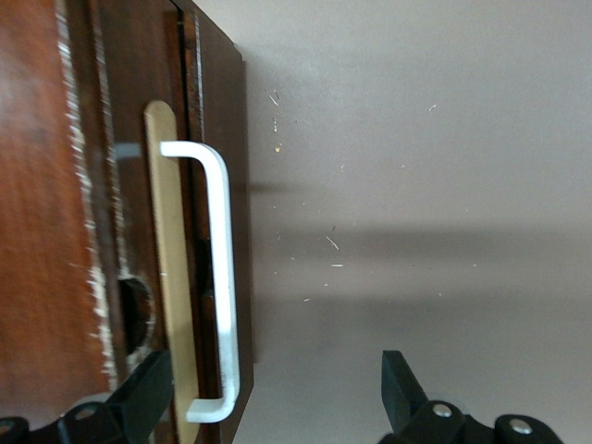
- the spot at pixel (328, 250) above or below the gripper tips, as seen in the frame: Above.
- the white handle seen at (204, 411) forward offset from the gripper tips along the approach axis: 4.5 centimeters.
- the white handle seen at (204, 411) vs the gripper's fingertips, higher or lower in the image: Lower.
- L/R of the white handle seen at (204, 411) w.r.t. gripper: Left.
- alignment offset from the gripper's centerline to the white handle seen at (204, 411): Left: 4.6 centimeters / down: 5.3 centimeters.
